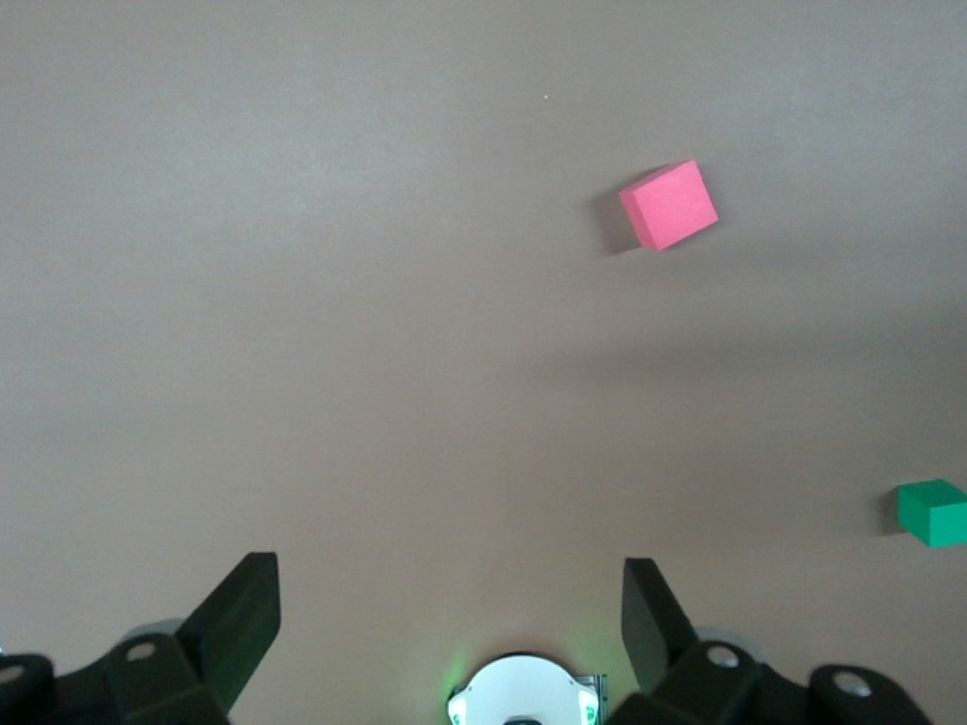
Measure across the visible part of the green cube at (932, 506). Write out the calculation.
Real span ≈ 7.3 cm
Edges: (932, 481), (932, 546)
Apparent span = 546 - 481 = 65 px
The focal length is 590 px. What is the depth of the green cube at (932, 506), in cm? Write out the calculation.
Distance = focal length · real span / apparent span = 590 · 7.3 / 65 = 66.3 cm
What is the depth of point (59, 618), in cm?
71.4
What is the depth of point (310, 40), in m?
0.540
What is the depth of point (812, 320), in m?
0.607
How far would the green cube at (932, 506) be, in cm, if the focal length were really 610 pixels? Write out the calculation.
Distance = focal length · real span / apparent span = 610 · 7.3 / 65 = 68.5 cm
